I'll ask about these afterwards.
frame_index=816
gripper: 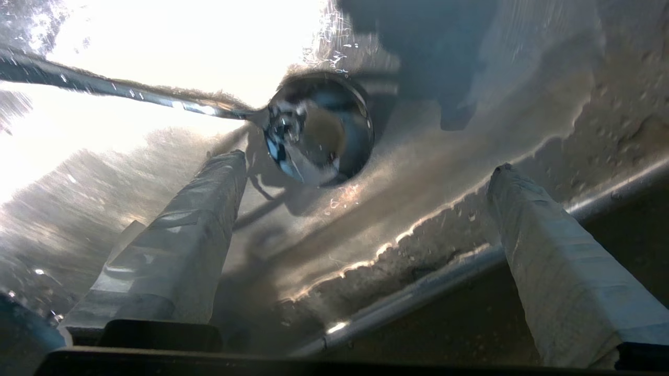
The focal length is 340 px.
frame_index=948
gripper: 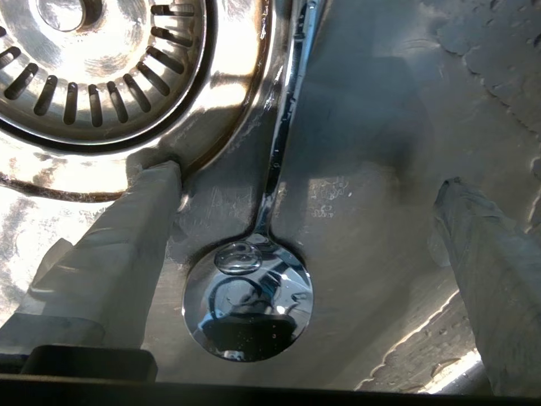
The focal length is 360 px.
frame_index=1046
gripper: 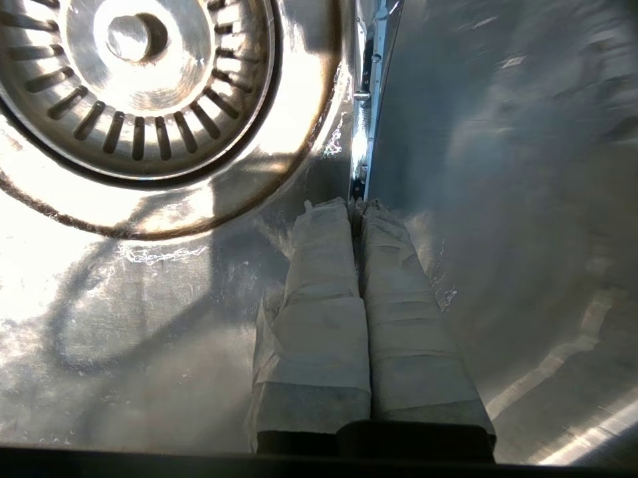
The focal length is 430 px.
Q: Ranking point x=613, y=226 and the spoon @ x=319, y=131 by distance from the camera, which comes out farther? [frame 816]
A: Point x=613, y=226.
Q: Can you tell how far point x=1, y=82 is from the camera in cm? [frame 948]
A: 11.6 cm.
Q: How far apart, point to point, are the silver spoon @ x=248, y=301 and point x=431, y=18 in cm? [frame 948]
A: 12.3 cm.
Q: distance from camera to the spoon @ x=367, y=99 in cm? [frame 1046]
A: 13.1 cm.
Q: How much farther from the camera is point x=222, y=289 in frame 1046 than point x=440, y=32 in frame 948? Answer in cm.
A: 3.4 cm.
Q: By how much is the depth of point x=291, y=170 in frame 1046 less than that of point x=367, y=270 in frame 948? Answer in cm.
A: 2.3 cm.
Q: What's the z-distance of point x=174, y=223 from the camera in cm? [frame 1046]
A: 14.2 cm.
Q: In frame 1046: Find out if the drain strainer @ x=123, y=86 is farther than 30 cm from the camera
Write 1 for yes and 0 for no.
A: 0
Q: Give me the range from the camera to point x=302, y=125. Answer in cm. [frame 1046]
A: 13.5 cm.
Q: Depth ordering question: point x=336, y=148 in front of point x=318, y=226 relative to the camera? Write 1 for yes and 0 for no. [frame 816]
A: 1
